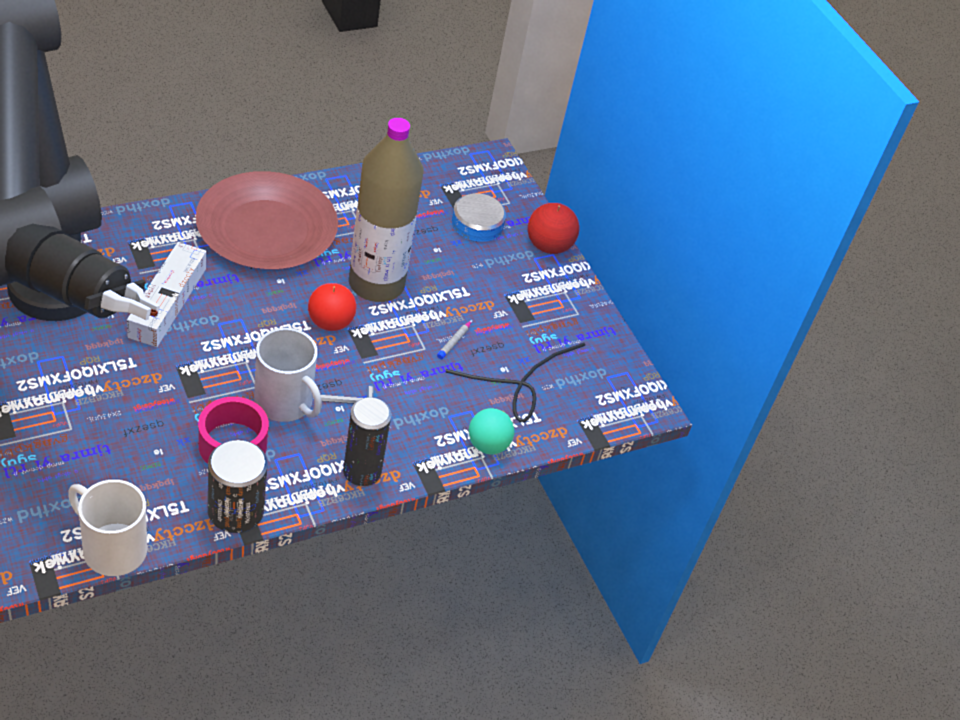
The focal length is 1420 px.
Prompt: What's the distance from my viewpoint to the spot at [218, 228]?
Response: 2.20 m

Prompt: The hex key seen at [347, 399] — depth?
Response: 2.02 m

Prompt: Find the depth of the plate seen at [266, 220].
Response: 2.24 m

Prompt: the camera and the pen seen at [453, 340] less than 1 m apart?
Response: No

